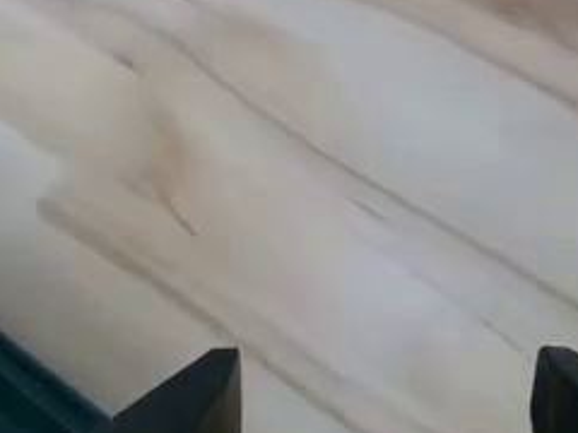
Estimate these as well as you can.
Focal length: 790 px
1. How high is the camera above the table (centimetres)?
24.5 centimetres
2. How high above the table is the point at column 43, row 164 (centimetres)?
0.0 centimetres
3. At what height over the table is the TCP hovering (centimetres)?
13.6 centimetres
